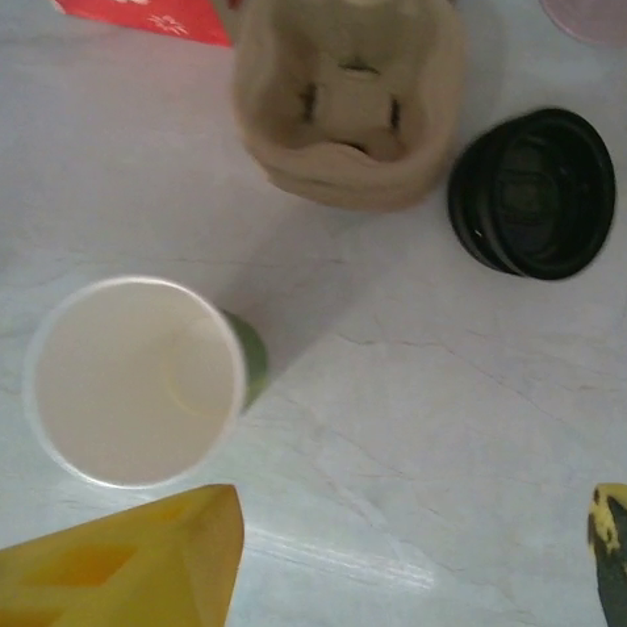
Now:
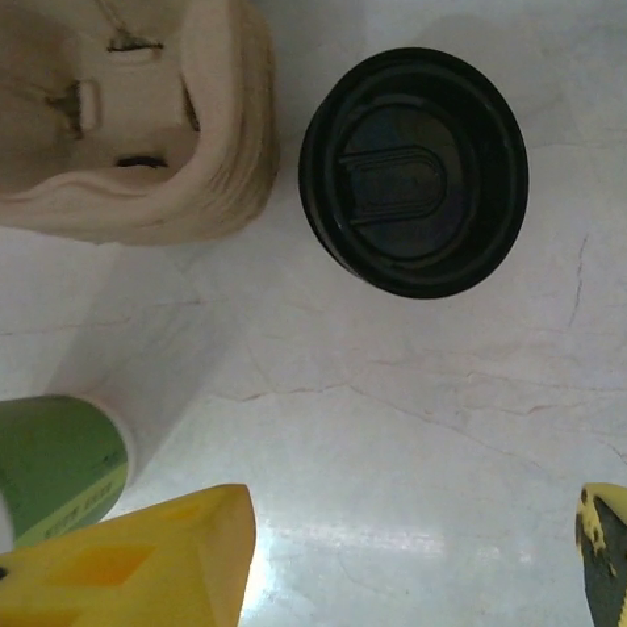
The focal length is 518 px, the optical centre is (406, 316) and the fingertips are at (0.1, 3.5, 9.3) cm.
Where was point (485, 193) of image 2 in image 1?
[580, 219]
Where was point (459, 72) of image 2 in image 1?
[586, 132]
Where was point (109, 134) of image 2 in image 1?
[331, 124]
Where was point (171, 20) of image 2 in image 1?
[391, 56]
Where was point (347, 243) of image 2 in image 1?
[501, 232]
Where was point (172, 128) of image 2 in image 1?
[379, 128]
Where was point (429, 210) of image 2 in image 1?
[539, 221]
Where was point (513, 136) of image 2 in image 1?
[611, 182]
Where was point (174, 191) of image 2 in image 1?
[406, 167]
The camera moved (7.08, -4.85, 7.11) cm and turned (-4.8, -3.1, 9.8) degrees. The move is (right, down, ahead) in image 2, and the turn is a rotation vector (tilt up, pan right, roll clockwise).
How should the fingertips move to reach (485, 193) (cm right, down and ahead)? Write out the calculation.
Match in image 1: (580, 219)
Lens distortion: small
Corrected for the turn = (580, 219) rotated by (4.8, 3.1, -9.8) degrees = (592, 139)
Disparity in x = 592 − 485 = 107 px
Pixels from centre = 592 − 406 = 186 px
Depth = (focal length × move right − pixels from centre × move ahead) / disparity = (518 × 7.08 − 186 × 7.11) / 107 = (3667.44 − 1322.46) / 107 = 2344.98 / 107 = 21.9 cm
Right of the camera = (x − centre x) × depth / focal length = (485 − 406) × 21.9 / 518 = 3.3 cm
Down from the camera = (y − centre y) × depth / focal length = (193 − 316) × 21.9 / 518 = -5.2 cm
From the fingertips = (right, down, depth) − fingertips = (3.3, -5.2, 21.9) − (0.1, 3.5, 9.3) = (3.2, -8.7, 12.6) cm
Is that point where the fingertips would close? no
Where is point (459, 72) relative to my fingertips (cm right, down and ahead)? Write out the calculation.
Match in image 1: (586, 132)
Lens distortion: small
Corrected for the turn = (586, 132) rotated by (4.8, 3.1, -9.8) degrees = (585, 45)
Disparity in x = 585 − 459 = 126 px
Pixels from centre = 585 − 406 = 179 px
Depth = (focal length × move right − pixels from centre × move ahead) / disparity = (518 × 7.08 − 179 × 7.11) / 126 = (3667.44 − 1272.69) / 126 = 2394.75 / 126 = 19.0 cm
Right of the camera = (x − centre x) × depth / focal length = (459 − 406) × 19.0 / 518 = 1.9 cm
Down from the camera = (y − centre y) × depth / focal length = (72 − 316) × 19.0 / 518 = -8.9 cm
From the fingertips = (right, down, depth) − fingertips = (1.9, -8.9, 19.0) − (0.1, 3.5, 9.3) = (1.8, -12.4, 9.7) cm
Is that point where the fingertips would close? no
